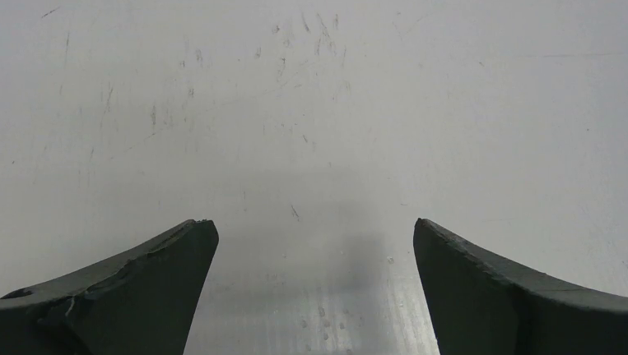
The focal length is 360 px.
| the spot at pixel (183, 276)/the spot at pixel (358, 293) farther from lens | the spot at pixel (358, 293) |
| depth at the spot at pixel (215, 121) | 19.2 centimeters |
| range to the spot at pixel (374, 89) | 20.4 centimeters |
